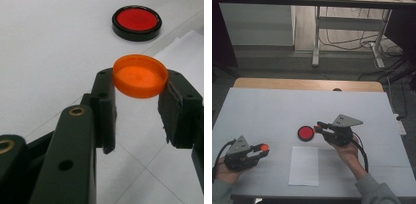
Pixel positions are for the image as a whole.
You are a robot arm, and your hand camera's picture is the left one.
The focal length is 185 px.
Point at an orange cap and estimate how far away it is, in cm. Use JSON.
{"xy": [140, 76], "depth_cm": 11.3}
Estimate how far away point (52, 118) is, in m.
0.172
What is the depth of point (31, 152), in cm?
7.0
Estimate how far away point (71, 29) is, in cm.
25.3
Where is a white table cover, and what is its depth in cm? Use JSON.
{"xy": [8, 64], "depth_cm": 20.9}
